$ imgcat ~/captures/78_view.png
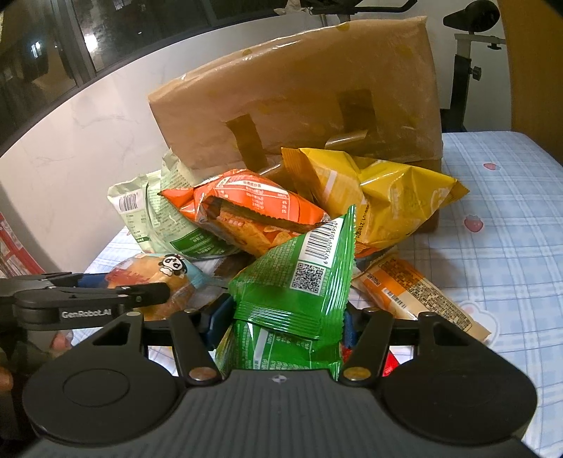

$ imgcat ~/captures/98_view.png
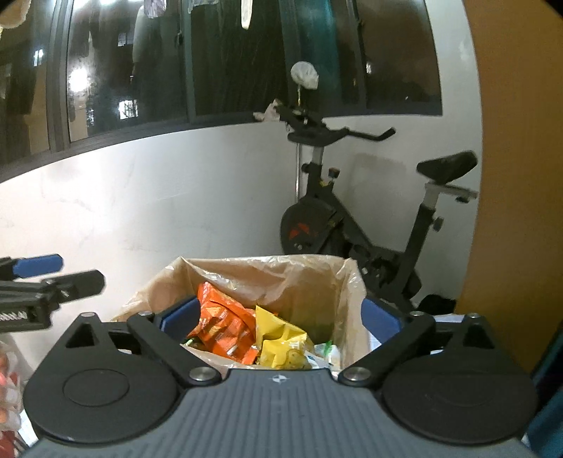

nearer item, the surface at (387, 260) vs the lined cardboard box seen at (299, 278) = lined cardboard box seen at (299, 278)
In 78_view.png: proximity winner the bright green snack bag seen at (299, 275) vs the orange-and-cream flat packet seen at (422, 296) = bright green snack bag
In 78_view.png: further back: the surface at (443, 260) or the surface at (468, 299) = surface at (443, 260)
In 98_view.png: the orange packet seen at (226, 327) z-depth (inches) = 13.3
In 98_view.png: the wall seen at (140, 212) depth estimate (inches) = 44.5
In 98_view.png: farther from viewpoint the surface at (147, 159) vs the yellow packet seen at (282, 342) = surface at (147, 159)
